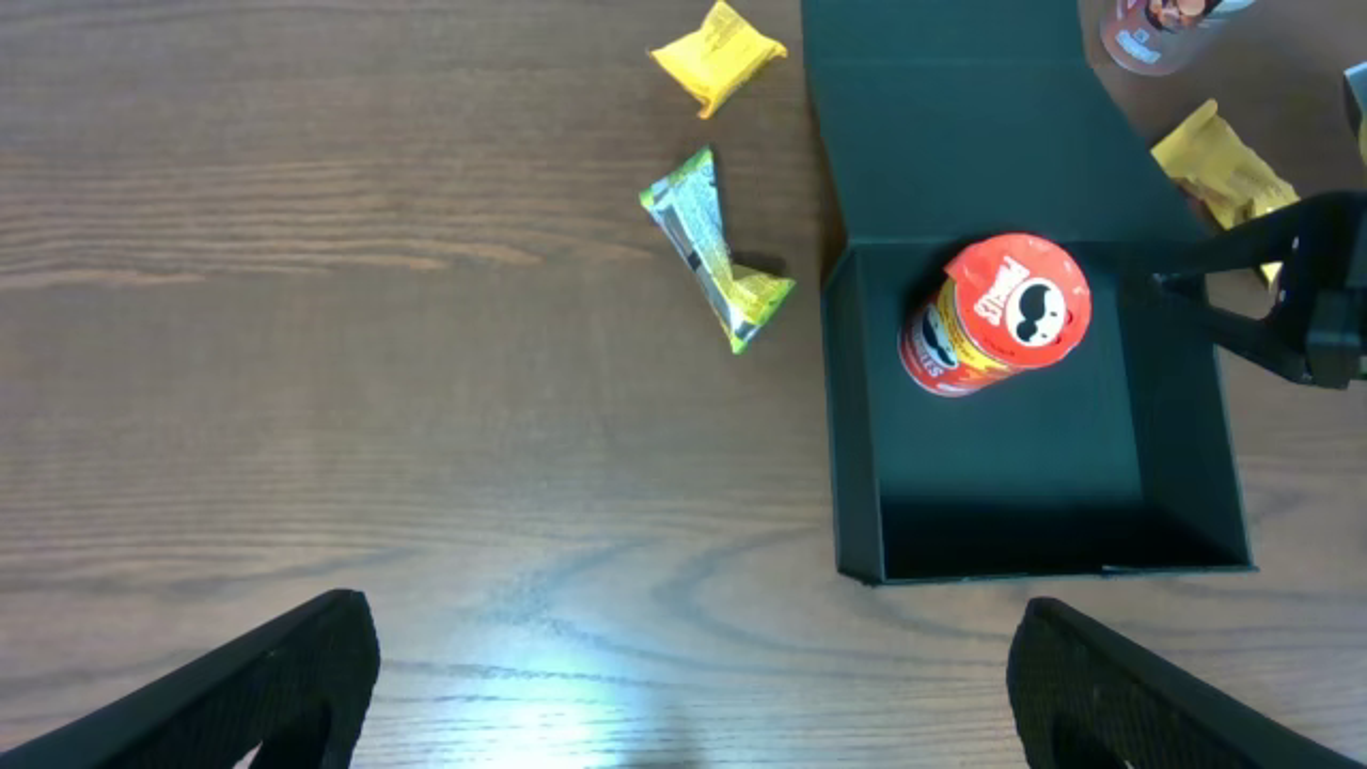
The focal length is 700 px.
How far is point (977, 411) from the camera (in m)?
0.441
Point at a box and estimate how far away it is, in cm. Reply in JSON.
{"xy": [1056, 477], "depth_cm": 43.4}
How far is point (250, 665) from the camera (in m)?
0.071
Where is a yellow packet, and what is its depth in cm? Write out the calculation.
Position in the image: (1203, 157)
Edges: (1199, 197), (1252, 150)
Apparent span = √((1252 − 1199)² + (197 − 150)²) = 71 px
Actual span ≈ 4.4 cm
Depth = focal length × actual span ÷ apparent span = 700 × 4.4 ÷ 71 = 43.4 cm
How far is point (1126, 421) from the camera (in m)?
0.443
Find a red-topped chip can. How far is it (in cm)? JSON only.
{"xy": [1004, 321], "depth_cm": 35.0}
